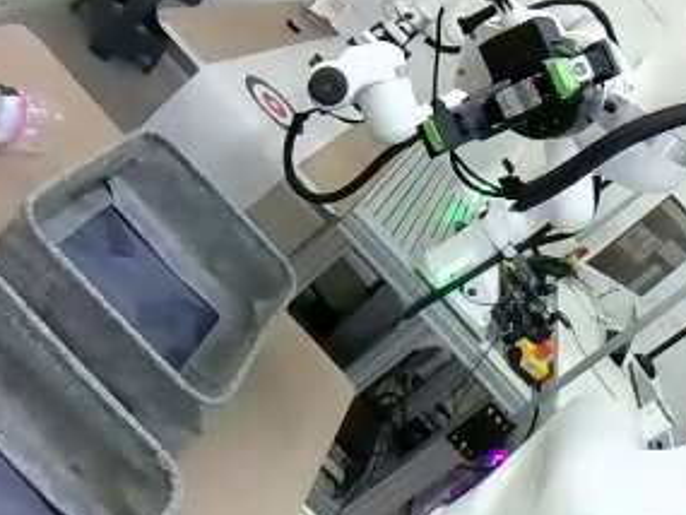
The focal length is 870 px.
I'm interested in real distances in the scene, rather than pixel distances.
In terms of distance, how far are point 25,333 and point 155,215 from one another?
1.132ft

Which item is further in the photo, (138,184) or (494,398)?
(494,398)

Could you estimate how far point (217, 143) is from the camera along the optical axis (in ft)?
5.869

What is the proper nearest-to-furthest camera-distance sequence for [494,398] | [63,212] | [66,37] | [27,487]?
[27,487] < [63,212] < [494,398] < [66,37]

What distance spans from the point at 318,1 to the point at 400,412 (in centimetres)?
135.3

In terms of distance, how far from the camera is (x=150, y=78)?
10.003ft

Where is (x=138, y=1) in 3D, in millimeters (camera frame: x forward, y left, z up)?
(2957, 729, 910)

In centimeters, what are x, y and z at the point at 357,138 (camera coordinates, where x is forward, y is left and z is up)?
(226.3, -3.4, 31.0)

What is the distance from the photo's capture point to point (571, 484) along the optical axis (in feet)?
2.443

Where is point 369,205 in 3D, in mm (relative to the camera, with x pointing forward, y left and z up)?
(2009, -59, 120)

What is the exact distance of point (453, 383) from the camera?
2.241m

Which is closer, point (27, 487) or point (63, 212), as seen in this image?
point (27, 487)

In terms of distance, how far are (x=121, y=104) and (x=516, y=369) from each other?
5.149 feet

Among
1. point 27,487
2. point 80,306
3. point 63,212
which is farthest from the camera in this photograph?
point 63,212

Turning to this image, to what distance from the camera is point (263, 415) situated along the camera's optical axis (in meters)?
0.855

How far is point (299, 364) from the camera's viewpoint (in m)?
0.972

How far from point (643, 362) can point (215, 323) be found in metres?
2.301

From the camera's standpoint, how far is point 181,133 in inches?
71.08

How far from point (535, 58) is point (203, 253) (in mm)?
433

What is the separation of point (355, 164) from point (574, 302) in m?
0.959

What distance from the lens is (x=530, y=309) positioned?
7.442ft

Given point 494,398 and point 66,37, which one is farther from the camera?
point 66,37

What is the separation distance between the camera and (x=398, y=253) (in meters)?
1.941
